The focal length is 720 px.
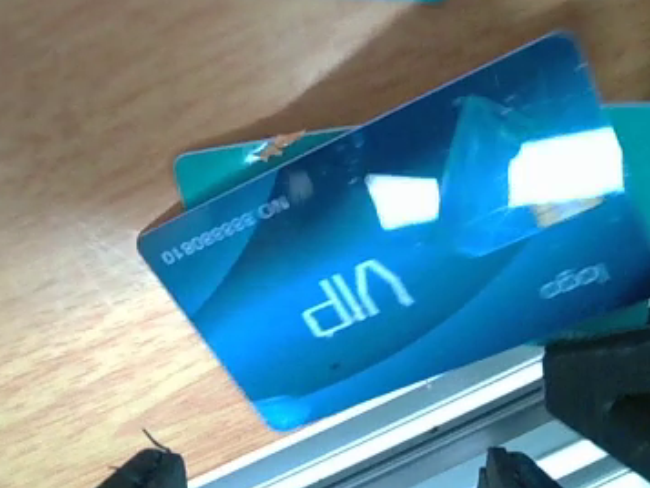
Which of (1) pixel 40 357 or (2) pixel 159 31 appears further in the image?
(1) pixel 40 357

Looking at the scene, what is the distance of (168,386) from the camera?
0.493ft

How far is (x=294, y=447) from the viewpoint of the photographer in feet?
0.618

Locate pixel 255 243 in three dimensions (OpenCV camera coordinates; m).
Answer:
(-0.013, 0.000, 0.132)

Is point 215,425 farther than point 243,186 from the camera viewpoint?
Yes

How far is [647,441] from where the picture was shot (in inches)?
5.18

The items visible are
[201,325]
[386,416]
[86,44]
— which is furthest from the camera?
[386,416]

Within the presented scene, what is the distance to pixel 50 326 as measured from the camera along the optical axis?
138 mm

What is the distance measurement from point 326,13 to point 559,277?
64 mm

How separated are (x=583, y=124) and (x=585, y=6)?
3.1cm

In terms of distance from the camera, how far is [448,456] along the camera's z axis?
0.193m

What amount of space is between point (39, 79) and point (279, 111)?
0.041 m

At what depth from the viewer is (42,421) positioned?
0.147 m

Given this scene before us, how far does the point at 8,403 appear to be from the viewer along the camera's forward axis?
0.471ft

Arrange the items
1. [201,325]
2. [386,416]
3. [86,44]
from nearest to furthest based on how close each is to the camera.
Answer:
[86,44] < [201,325] < [386,416]

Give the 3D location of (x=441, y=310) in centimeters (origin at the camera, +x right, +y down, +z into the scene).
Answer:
(2.2, 1.3, 13.6)

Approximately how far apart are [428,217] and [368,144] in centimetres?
1.7

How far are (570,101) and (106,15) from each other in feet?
0.256

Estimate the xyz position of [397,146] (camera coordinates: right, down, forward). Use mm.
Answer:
(13, -17, 123)

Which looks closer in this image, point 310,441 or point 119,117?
point 119,117

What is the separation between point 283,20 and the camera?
0.406ft

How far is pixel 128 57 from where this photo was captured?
0.121 metres

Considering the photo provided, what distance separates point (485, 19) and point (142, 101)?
0.064m
